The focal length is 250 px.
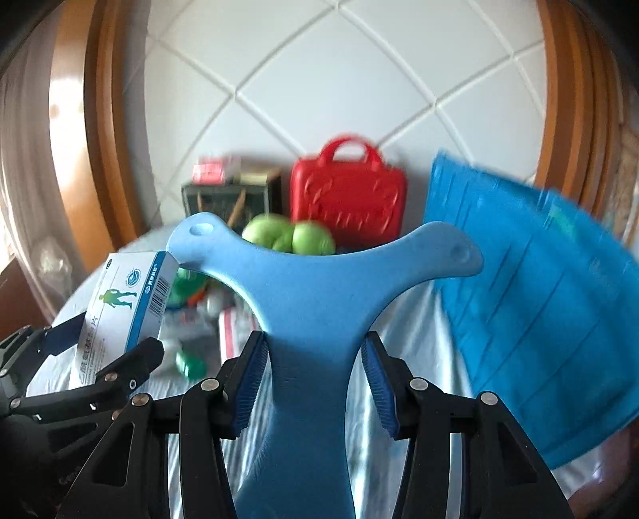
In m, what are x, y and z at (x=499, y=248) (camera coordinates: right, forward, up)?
(0.220, 0.233, 0.028)

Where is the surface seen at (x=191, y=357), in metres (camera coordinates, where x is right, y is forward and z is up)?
(-0.197, 0.342, -0.138)

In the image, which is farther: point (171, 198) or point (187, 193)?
point (171, 198)

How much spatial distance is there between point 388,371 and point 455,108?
764 millimetres

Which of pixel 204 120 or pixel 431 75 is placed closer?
pixel 431 75

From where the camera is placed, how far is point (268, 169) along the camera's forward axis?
2.074 ft

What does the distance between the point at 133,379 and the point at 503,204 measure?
14.66 inches

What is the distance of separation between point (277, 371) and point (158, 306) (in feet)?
0.291

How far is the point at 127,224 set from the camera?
699mm

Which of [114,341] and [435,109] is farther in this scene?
[435,109]

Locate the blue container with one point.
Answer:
(527, 296)

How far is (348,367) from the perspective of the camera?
0.098 meters

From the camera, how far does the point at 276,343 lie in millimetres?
104

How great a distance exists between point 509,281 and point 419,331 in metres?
0.230

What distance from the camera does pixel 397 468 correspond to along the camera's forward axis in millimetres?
230

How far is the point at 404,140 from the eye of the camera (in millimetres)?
596

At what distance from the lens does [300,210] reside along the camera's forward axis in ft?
1.888

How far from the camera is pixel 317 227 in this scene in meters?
0.515
